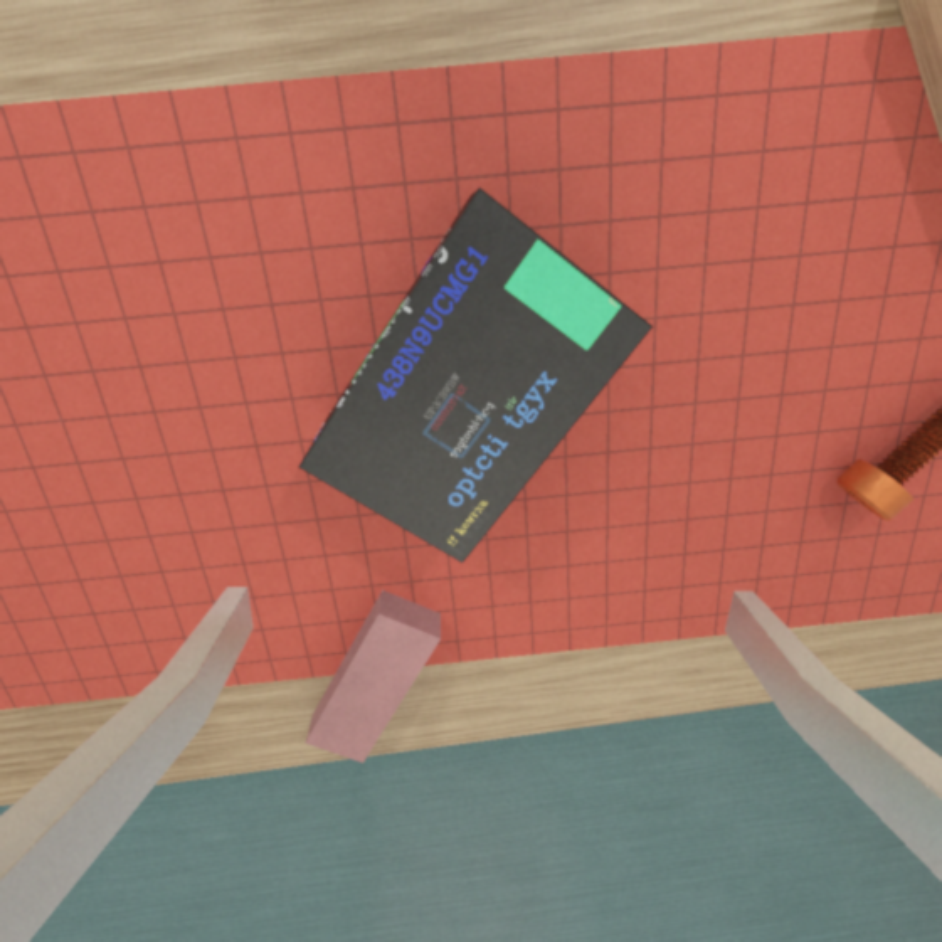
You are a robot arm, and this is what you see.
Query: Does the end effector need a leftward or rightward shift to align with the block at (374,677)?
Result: left
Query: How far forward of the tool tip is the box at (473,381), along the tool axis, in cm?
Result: 10.1 cm
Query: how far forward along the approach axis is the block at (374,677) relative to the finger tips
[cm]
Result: 14.7 cm
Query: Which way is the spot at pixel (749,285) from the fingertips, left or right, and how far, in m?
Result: right by 0.127 m
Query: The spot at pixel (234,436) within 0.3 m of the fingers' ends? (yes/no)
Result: yes
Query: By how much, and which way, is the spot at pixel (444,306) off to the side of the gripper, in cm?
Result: left by 1.1 cm
